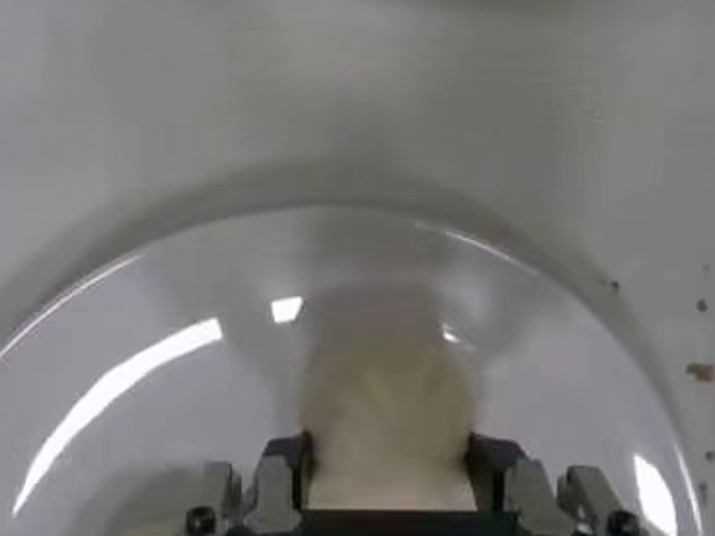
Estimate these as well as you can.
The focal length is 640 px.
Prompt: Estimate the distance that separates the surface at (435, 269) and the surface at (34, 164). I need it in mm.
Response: 162 millimetres

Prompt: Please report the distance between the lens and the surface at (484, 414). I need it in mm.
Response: 258 millimetres

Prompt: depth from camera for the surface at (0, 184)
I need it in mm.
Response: 248 millimetres

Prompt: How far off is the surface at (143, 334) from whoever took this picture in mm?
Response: 241 millimetres

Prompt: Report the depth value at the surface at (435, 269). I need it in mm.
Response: 252 millimetres

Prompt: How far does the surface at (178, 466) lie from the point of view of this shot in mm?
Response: 247 millimetres

